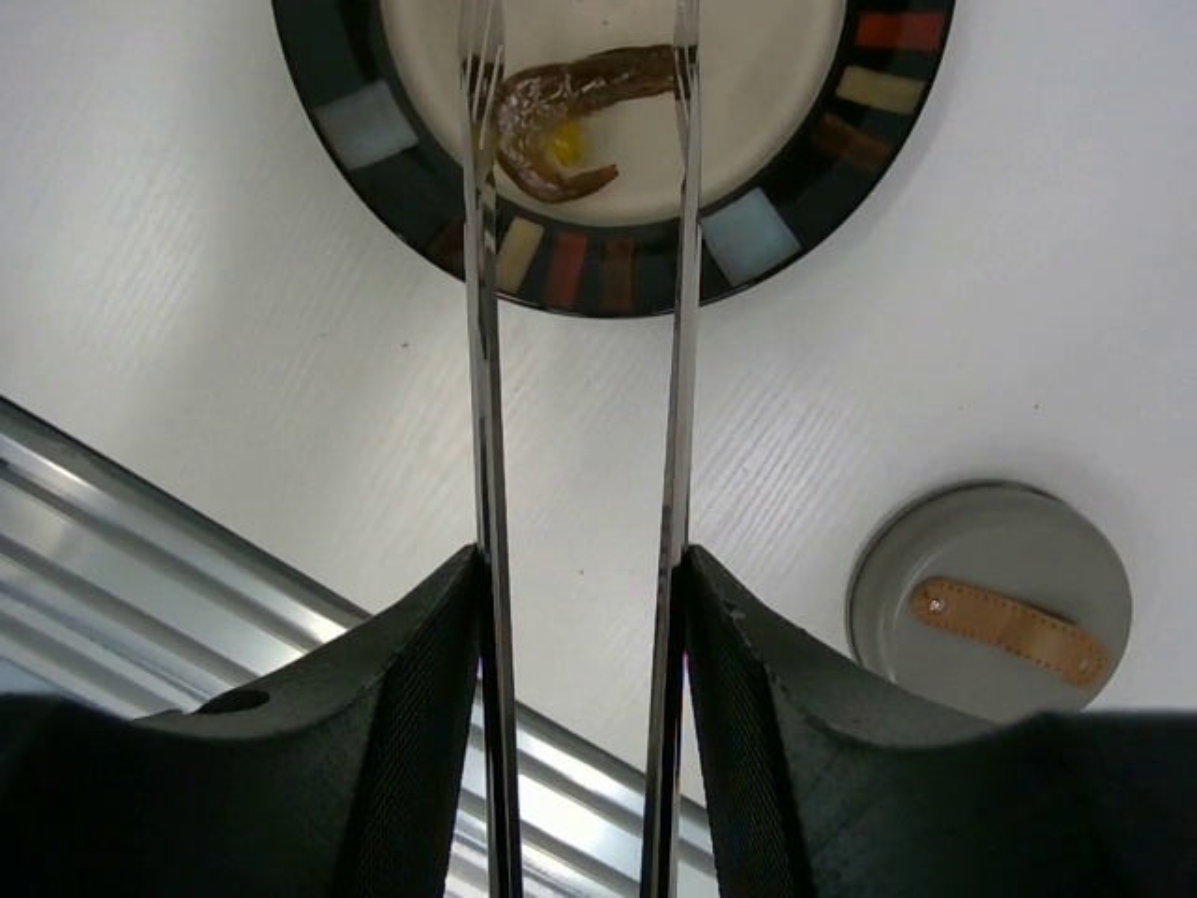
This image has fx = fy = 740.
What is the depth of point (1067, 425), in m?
0.290
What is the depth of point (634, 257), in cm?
25.9
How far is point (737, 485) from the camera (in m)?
0.295
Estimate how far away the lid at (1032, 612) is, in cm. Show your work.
True span ~ 10.5 cm
Opposite edges: (864, 551), (1124, 646)
Span in the image = sqrt((1124 - 864)**2 + (646 - 551)**2) = 277 px
Depth = focal length * true span / span in the image = 740 * 10.5 / 277 = 28.1 cm
